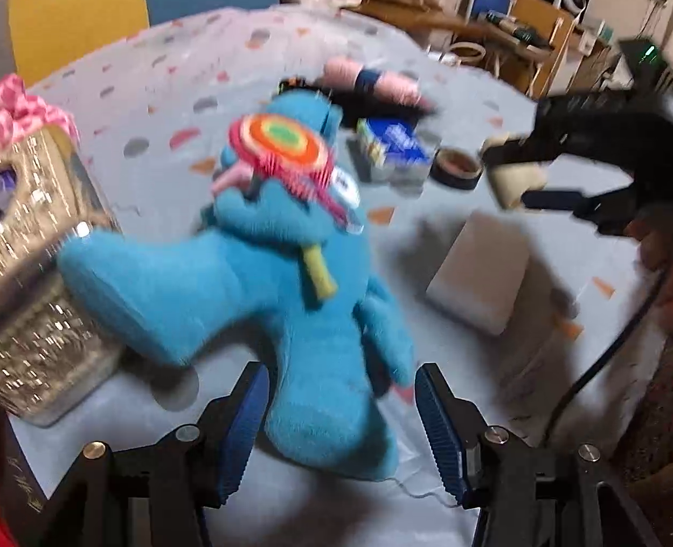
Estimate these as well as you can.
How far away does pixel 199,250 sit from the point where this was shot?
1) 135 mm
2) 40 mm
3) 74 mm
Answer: 1
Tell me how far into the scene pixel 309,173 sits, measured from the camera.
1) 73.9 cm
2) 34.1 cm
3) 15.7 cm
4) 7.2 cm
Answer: 3
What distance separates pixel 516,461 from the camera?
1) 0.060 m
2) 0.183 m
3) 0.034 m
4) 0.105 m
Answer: 1
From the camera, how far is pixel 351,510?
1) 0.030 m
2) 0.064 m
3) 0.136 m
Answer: 3
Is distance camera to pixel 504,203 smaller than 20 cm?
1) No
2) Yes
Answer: 1
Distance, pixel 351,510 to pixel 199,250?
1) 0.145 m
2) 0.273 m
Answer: 1
